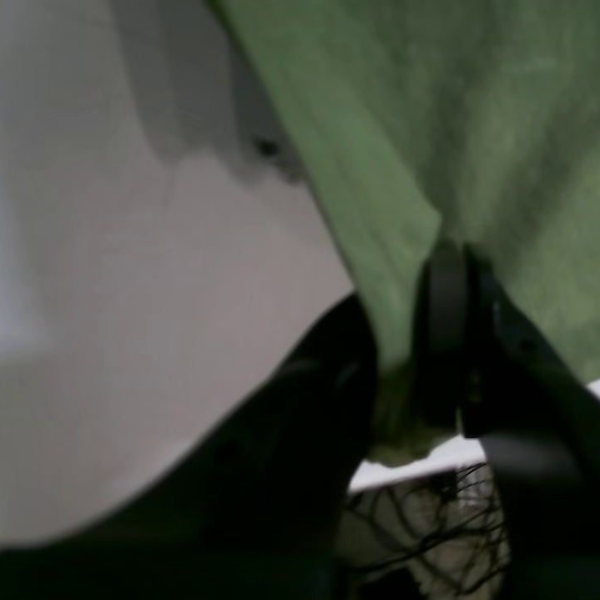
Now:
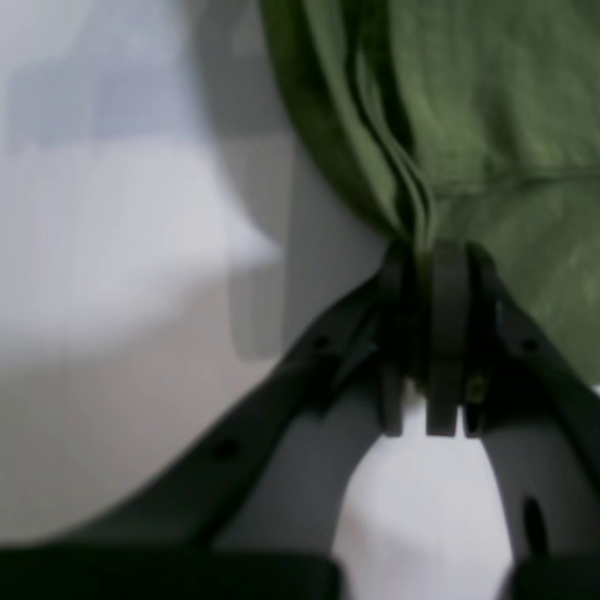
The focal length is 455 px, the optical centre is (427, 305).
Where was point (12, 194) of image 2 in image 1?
out of view
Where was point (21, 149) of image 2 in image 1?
out of view
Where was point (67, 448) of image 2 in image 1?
out of view
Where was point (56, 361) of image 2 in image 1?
out of view
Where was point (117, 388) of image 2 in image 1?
out of view
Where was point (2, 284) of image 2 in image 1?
out of view
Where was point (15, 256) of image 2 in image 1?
out of view
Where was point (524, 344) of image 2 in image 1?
on the gripper
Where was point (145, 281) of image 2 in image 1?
out of view
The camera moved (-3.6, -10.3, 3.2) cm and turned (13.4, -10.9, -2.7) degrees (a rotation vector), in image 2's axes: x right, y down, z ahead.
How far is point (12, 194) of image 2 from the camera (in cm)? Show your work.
Match in image 1: out of view, so can't triangulate
Depth ≈ 12.5 cm
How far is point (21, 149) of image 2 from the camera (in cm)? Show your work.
Match in image 1: out of view, so can't triangulate
Depth ≈ 12.6 cm
